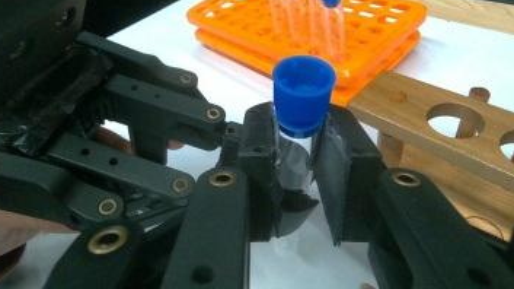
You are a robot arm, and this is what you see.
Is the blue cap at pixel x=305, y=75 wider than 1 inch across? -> No
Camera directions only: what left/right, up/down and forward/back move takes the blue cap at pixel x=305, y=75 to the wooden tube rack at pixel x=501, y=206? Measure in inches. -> Right: 4.9 inches, down: 2.4 inches and forward: 4.1 inches
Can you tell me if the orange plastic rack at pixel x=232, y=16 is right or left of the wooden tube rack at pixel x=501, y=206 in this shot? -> Left
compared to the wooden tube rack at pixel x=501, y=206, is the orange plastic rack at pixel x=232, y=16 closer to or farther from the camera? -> Farther
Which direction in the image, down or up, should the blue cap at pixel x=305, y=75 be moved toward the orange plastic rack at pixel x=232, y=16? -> Up
